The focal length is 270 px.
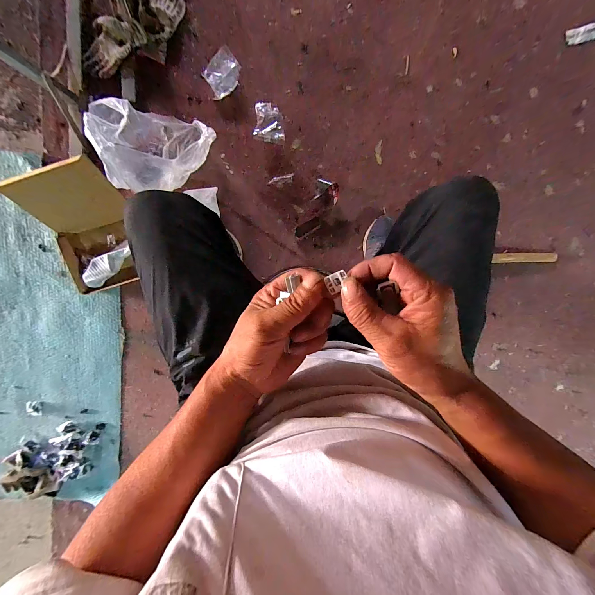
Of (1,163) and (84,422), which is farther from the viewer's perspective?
(84,422)

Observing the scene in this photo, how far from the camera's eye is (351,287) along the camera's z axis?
9.18 inches

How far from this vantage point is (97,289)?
0.891 m

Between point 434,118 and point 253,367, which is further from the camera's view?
point 434,118

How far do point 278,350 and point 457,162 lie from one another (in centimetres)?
95.4

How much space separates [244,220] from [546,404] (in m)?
1.279

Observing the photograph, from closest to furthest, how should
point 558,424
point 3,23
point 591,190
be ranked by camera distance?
point 3,23, point 591,190, point 558,424

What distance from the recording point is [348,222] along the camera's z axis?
884mm

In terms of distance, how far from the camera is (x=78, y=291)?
35.13 inches

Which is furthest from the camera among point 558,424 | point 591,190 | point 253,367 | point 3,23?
point 558,424

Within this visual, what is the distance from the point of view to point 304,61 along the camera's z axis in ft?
2.637

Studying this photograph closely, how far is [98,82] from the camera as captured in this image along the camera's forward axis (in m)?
0.783

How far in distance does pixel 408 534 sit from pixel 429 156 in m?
0.975

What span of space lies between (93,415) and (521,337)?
5.103 feet

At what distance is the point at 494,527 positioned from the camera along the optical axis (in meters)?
0.174

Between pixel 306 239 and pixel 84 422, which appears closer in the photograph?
pixel 306 239

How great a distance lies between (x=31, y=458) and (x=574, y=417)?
2005mm

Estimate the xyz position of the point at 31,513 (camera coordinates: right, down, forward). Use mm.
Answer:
(-1062, 863, 1087)

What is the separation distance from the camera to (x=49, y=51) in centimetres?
78.5

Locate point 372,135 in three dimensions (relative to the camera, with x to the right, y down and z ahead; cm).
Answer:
(23.3, -50.2, 84.3)

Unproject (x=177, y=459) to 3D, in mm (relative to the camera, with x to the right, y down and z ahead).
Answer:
(-108, 145, 245)

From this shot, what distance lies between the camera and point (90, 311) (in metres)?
0.925

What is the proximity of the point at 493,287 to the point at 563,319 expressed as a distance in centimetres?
27.5
